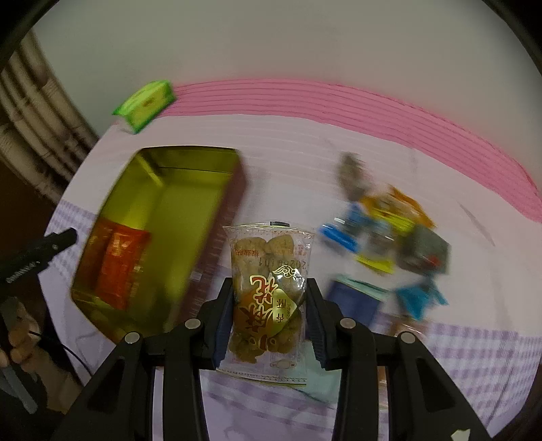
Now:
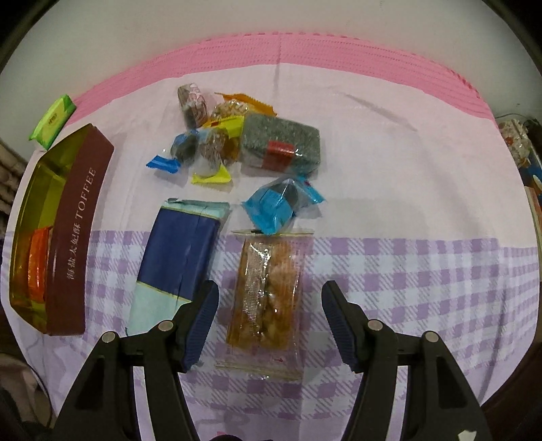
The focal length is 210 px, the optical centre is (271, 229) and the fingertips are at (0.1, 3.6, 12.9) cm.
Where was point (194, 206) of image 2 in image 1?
[368, 288]
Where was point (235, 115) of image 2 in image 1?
[406, 217]
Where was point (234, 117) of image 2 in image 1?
[405, 219]
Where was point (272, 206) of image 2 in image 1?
[421, 302]
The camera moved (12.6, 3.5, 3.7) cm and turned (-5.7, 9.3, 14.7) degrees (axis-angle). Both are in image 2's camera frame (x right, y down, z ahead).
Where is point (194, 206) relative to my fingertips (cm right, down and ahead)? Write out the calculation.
Match in image 1: (368, 288)
Lens distortion: too large to triangulate
Estimated depth ≈ 15.6 cm
Right of the camera ≈ -6.0 cm
Down from the camera ≈ -1.8 cm
Offset = (right, down, depth) - fingertips = (-6.0, -1.8, 15.6) - (0.1, 3.6, 12.9) = (-6.1, -5.4, 2.7) cm
Is that point where the fingertips would close? no
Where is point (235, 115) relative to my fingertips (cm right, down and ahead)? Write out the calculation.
Match in image 1: (406, 217)
Lens distortion: too large to triangulate
Estimated depth ≈ 16.2 cm
Right of the camera ≈ -3.1 cm
Down from the camera ≈ -10.0 cm
Offset = (right, down, depth) - fingertips = (-3.1, -10.0, 16.2) - (0.1, 3.6, 12.9) = (-3.2, -13.6, 3.3) cm
Is that point where the fingertips would close? no
